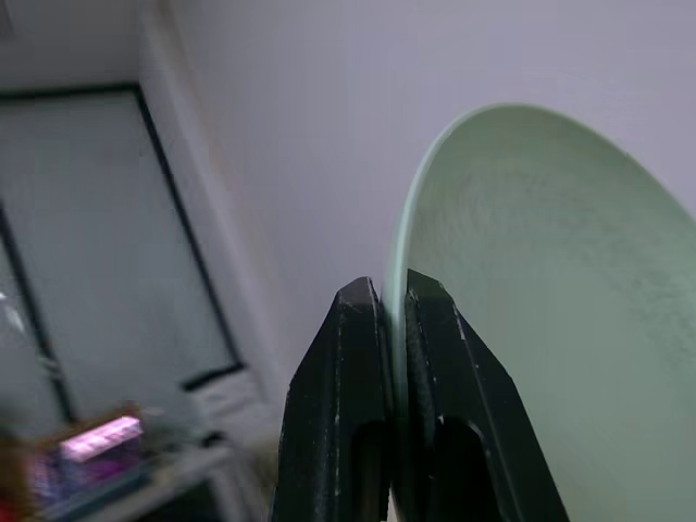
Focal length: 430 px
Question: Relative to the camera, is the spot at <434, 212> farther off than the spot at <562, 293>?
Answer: no

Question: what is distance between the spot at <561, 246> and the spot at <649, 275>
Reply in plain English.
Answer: approx 0.050 m

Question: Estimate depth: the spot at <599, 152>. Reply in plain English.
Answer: I'd estimate 0.166 m.

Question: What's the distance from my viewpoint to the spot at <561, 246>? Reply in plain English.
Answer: That's 0.163 m.

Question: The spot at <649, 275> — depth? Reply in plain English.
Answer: About 0.180 m from the camera.

